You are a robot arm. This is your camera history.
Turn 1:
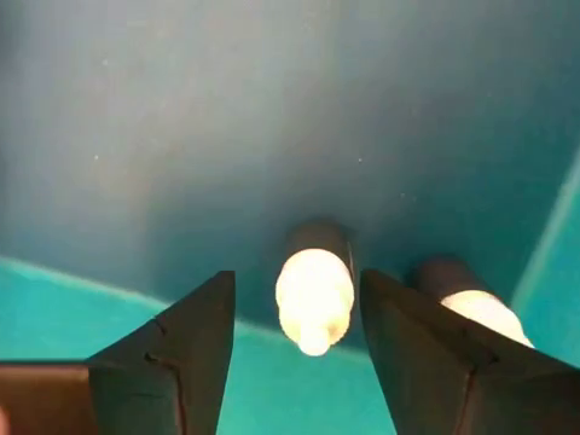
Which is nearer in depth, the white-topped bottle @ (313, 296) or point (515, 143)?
Going with the white-topped bottle @ (313, 296).
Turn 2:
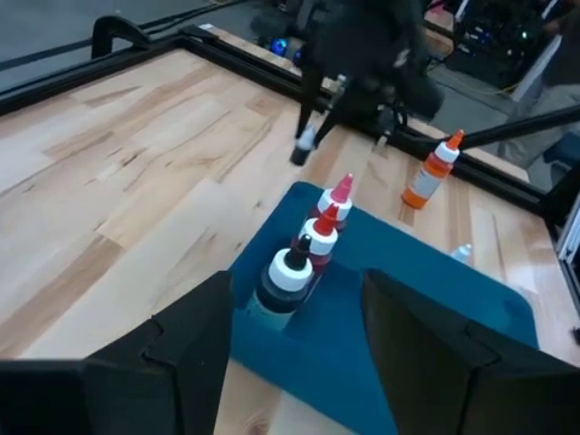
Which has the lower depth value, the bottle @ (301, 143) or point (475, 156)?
That would be the bottle @ (301, 143).
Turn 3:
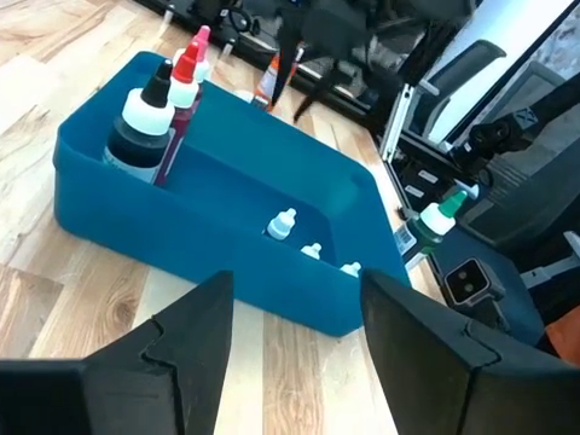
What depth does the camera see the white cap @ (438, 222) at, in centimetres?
I'd estimate 35.4 centimeters.
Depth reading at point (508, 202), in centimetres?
That's 168.8 centimeters.
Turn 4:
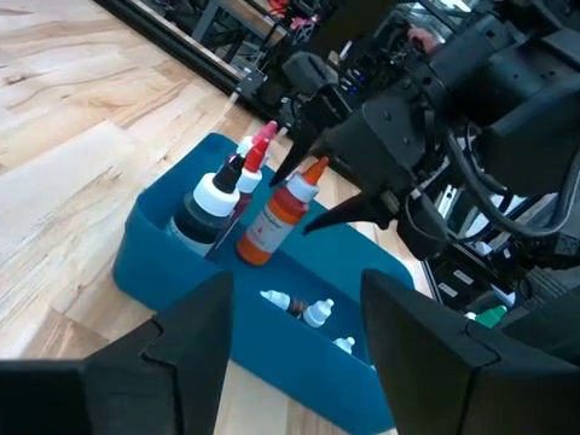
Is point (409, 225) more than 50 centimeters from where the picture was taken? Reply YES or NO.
NO.
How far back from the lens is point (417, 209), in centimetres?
Roughly 30.2 centimeters from the viewpoint.
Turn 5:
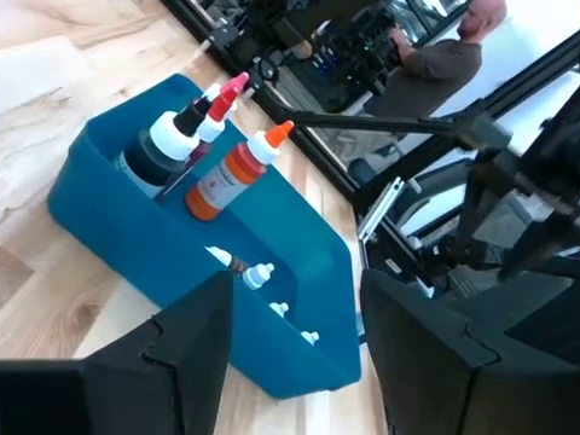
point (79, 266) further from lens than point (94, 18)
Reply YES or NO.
NO.
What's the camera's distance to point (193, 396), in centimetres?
It's 6.9 centimeters away.
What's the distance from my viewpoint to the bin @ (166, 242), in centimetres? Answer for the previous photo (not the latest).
23.4 centimeters or so.
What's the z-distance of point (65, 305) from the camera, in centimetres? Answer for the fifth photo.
It's 21.6 centimeters away.
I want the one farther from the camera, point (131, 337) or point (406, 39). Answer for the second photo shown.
My answer is point (406, 39).
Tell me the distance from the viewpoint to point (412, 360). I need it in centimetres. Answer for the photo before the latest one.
Maybe 7.7 centimeters.
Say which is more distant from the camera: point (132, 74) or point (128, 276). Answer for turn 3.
Point (132, 74) lies farther out.
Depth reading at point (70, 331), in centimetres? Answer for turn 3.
Roughly 20.2 centimeters from the viewpoint.
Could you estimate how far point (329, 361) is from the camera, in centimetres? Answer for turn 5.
27.4 centimeters or so.
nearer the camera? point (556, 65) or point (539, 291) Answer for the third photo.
Point (539, 291), by the look of it.
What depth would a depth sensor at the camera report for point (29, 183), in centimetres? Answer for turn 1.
Maybe 12.2 centimeters.
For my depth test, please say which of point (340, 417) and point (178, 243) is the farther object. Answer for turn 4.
The farther one is point (340, 417).
